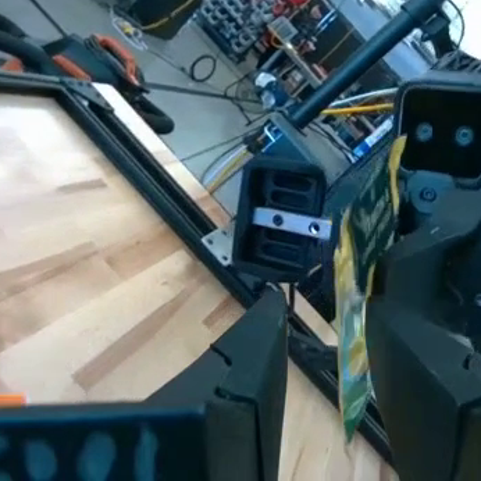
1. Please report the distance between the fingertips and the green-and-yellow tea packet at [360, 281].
0.5 inches
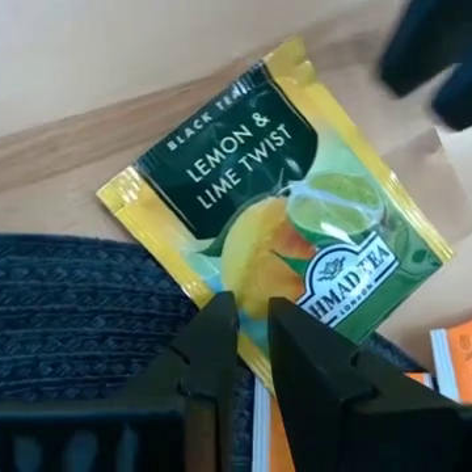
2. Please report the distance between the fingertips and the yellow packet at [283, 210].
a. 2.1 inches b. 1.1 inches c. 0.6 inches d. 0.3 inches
b
